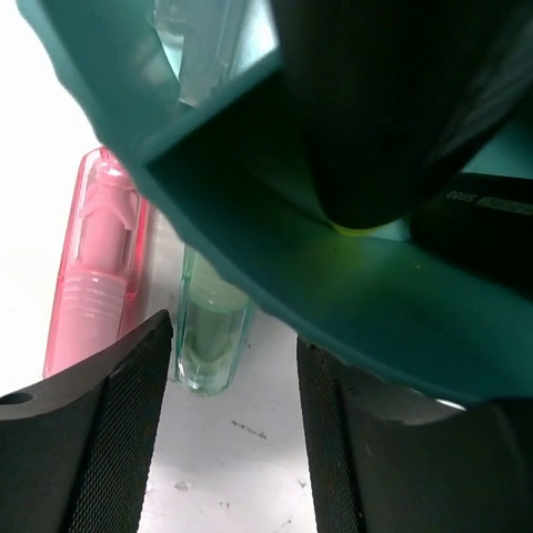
So if I just push forward from here, do I pass within 20 mm of the pink marker near 103,247?
[A] Yes [B] No
[B] No
How much further along its pointing direction must the tool tip go to reach the level of the pink marker near 103,247? Give it in millimeters.
8 mm.
